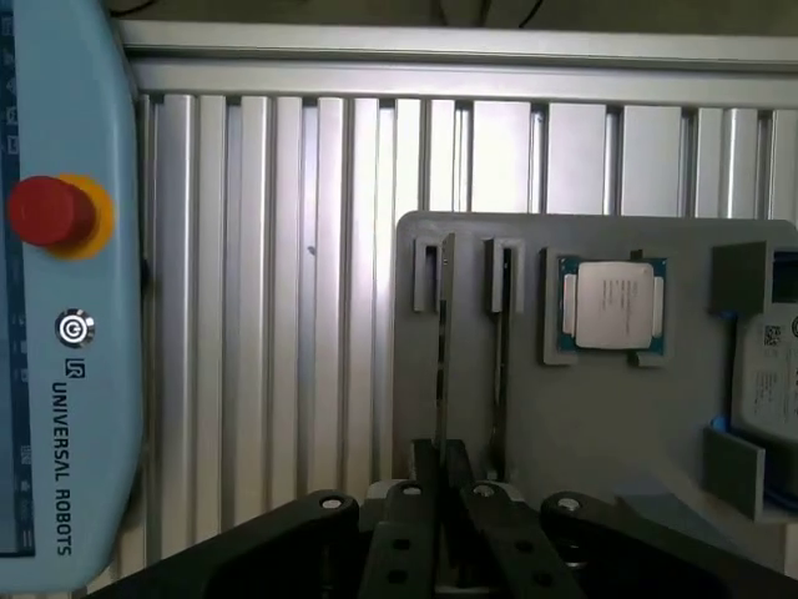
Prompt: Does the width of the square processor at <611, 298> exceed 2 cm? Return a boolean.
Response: true

